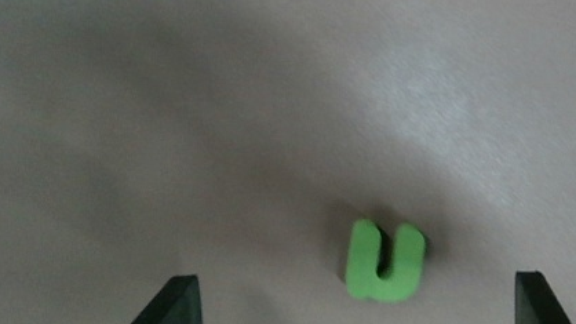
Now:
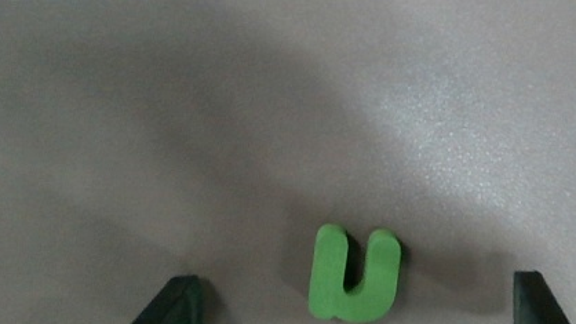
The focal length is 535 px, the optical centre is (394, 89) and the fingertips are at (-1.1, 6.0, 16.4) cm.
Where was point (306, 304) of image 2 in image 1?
[343, 285]
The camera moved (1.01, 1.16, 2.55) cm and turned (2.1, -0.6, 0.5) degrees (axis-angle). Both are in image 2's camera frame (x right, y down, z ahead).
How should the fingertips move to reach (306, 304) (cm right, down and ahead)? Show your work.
Same point in image 1: (343, 285)
Lens distortion: small
Corrected for the turn = (343, 285) rotated by (-2.1, 0.6, -0.5) degrees = (350, 308)
Shift in x = 350 − 306 = 44 px
Pixels from centre = 350 − 394 = -44 px
Depth = (focal length × move right − pixels from centre × move ahead) ÷ shift = (535 × 1.01 − (-44) × 2.55) ÷ 44 = (540.35 − (-112.2)) ÷ 44 = 652.55 ÷ 44 = 14.8 cm
Right of the camera = (x − centre x) × depth ÷ focal length = (306 − 394) × 14.8 ÷ 535 = -2.4 cm
Down from the camera = (y − centre y) × depth ÷ focal length = (304 − 89) × 14.8 ÷ 535 = 5.9 cm
From the fingertips = (right, down, depth) − fingertips = (-2.4, 5.9, 14.8) − (-1.1, 6.0, 16.4) = (-1.3, -0.1, -1.6) cm
If I closed now, would that point be between the fingertips? yes
